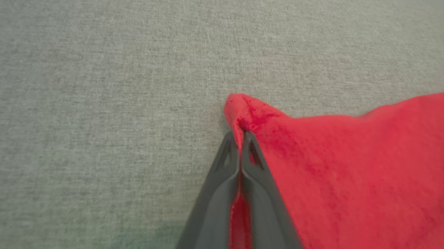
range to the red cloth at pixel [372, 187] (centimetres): 10.1
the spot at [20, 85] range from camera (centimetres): 10.7
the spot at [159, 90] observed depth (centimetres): 11.4
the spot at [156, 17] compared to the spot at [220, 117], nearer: spot at [220, 117]
